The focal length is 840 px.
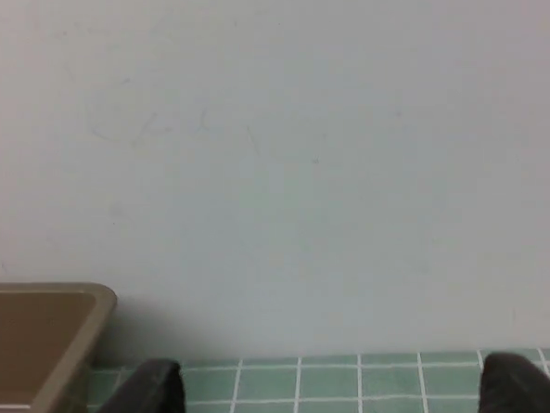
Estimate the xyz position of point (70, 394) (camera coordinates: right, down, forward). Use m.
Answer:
(-0.138, 0.128, 0.579)

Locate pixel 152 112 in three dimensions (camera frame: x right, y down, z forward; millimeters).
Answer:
(-89, -68, 612)

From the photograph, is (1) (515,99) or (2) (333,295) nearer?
(1) (515,99)

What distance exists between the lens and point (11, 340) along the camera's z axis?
647 mm

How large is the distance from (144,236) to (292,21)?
0.203m

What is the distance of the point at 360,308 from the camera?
66.8 cm

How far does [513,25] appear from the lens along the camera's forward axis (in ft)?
1.863

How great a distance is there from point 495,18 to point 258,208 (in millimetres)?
220

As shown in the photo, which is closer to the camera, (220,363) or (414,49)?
(414,49)

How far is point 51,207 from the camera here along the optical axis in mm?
650

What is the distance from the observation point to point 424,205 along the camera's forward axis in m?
0.628

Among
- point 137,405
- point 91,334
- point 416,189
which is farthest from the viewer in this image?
point 416,189

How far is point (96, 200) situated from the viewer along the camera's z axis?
2.115 feet

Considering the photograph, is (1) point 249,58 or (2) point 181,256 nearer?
(1) point 249,58

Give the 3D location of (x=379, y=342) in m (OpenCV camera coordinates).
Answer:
(0.085, 0.111, 0.680)

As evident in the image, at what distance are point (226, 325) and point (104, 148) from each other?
0.569ft

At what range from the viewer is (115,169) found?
633 mm

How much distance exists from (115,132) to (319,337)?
230mm

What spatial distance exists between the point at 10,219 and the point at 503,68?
385mm

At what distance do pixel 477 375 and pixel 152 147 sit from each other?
0.300 m

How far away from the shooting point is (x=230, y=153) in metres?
0.621

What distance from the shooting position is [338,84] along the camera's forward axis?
0.593 metres

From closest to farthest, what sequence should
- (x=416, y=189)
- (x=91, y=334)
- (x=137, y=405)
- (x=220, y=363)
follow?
(x=137, y=405) → (x=91, y=334) → (x=416, y=189) → (x=220, y=363)
